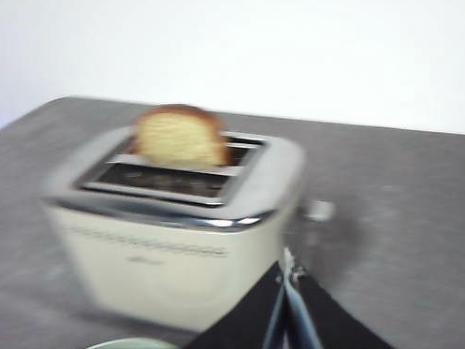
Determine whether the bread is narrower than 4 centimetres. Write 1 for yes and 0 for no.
0
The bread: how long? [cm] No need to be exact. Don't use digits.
Nine centimetres
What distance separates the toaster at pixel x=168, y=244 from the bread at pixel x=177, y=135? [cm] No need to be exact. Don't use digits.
Eleven centimetres
